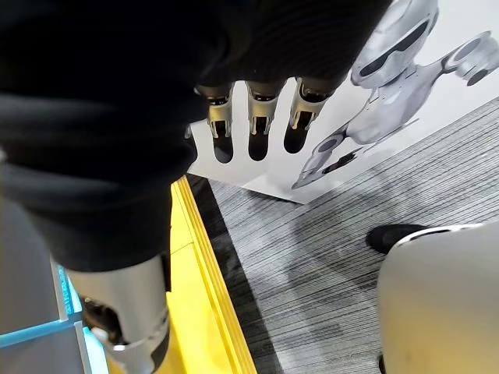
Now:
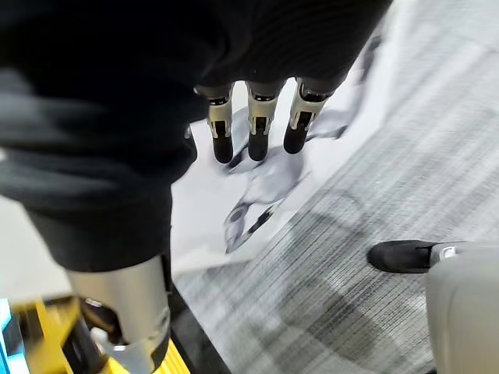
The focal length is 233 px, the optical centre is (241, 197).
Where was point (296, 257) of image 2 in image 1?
[352, 213]
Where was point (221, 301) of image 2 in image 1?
[261, 235]
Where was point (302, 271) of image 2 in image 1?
[353, 228]
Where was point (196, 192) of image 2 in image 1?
hidden
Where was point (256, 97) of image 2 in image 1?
on the gripper
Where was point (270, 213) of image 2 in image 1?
[349, 158]
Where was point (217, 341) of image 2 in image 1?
[247, 266]
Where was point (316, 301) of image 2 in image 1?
[359, 260]
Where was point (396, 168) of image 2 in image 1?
out of view
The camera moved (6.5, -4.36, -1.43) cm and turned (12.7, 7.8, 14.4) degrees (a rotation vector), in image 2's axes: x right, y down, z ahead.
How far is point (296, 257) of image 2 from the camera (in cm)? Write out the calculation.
Match in image 1: (352, 213)
Lens distortion: small
With the camera's turn undone = (352, 213) rotated by (-12.7, -7.8, -14.4) degrees = (325, 240)
Shift in x = 325 - 296 = 29 px
Pixels from centre = 325 - 241 = 84 px
Depth = (focal length * move right - pixels from centre * move ahead) / shift = (233 * 6.5 - 84 * (-1.43)) / 29 = (1514.5 - (-120.12)) / 29 = 1634.62 / 29 = 56.4 cm
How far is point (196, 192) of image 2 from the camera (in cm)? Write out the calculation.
Match in image 1: hidden, so can't triangulate
Depth ~ 22.8 cm
